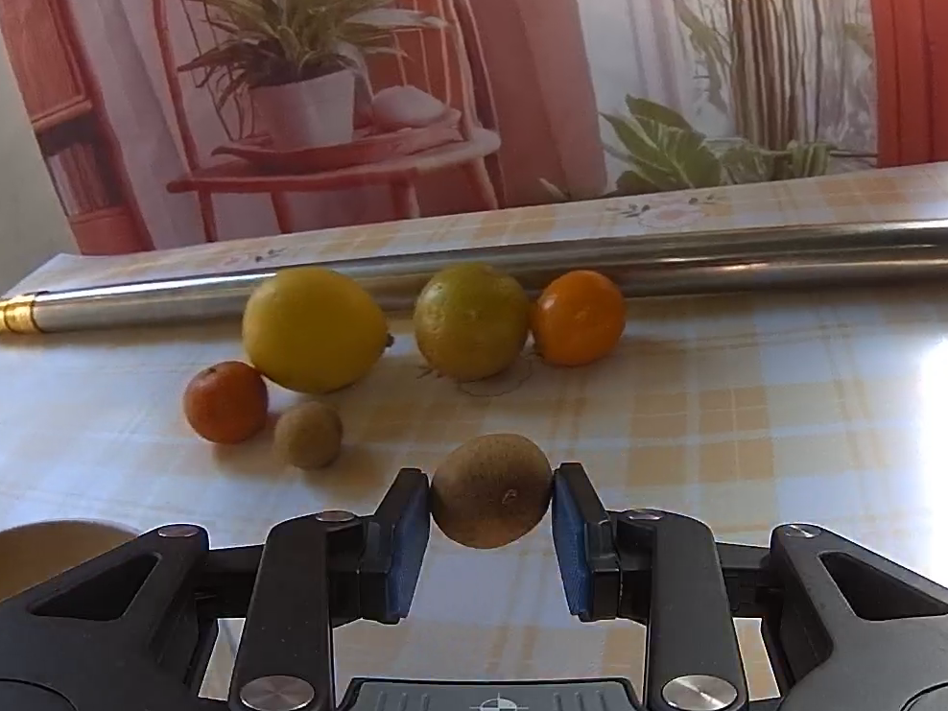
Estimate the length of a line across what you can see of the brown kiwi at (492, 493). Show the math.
True span: about 2.4 cm
Edges: (492, 434), (492, 549)
Span in pixels = 549 - 434 = 115 px
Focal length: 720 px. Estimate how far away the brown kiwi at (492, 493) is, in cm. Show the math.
Distance = focal length * true span / span in pixels = 720 * 2.4 / 115 = 15.0 cm
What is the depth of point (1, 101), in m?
1.103
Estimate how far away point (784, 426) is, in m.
0.235
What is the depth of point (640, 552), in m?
0.101
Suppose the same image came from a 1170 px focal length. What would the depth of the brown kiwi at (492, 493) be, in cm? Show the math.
Distance = focal length * true span / span in pixels = 1170 * 2.4 / 115 = 24.4 cm
